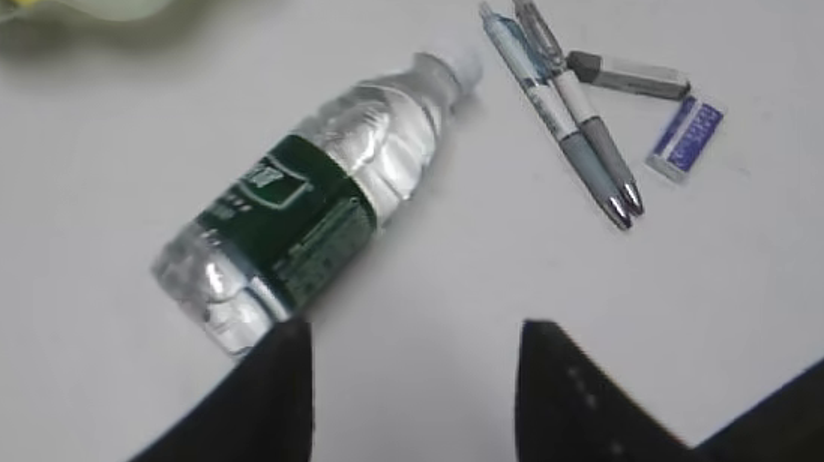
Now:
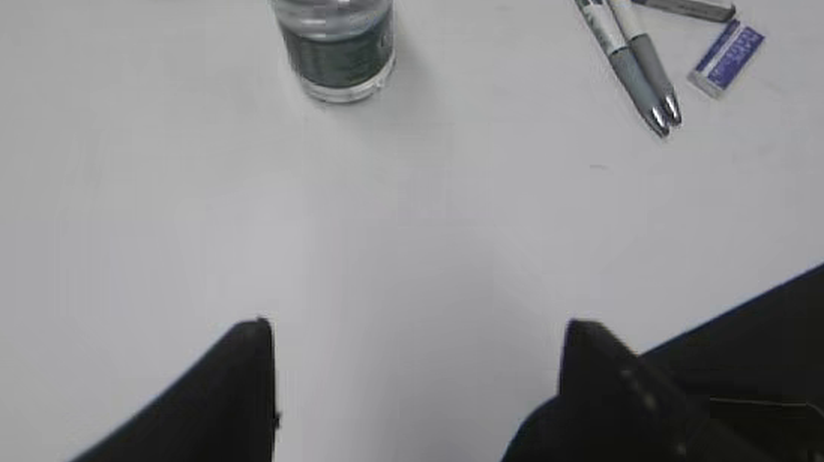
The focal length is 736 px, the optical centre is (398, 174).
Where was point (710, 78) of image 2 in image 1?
[671, 161]
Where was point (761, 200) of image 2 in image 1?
[742, 295]
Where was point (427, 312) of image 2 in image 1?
[370, 458]
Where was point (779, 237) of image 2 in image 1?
[767, 337]
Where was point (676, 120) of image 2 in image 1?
[638, 210]
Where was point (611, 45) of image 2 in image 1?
[561, 130]
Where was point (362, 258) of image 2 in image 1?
hidden
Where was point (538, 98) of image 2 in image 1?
[485, 190]
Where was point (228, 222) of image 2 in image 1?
[124, 360]
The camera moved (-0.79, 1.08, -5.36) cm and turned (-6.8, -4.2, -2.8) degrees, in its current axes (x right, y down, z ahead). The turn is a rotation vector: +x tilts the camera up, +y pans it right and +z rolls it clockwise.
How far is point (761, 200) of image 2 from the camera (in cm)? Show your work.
Same point in image 1: (742, 295)
Lens distortion: small
Corrected for the turn = (742, 295) rotated by (6.8, 4.2, 2.8) degrees = (800, 228)
Shift in x = 800 − 761 = 39 px
Pixels from centre = 800 − 398 = 402 px
Depth = (focal length × move right − pixels from centre × move ahead) ÷ shift = (736 × (-0.79) − 402 × (-5.36)) ÷ 39 = (-581.44 − (-2154.72)) ÷ 39 = 1573.28 ÷ 39 = 40.3 cm
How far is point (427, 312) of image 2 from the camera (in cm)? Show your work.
Same point in image 1: (370, 458)
Lens distortion: small
Corrected for the turn = (370, 458) rotated by (6.8, 4.2, 2.8) degrees = (413, 361)
Shift in y = 361 − 312 = 49 px
Pixels from centre = 361 − 174 = 187 px
Depth = (focal length × move down − pixels from centre × move ahead) ÷ shift = (736 × 1.08 − 187 × (-5.36)) ÷ 49 = (794.88 − (-1002.32)) ÷ 49 = 1797.2 ÷ 49 = 36.7 cm
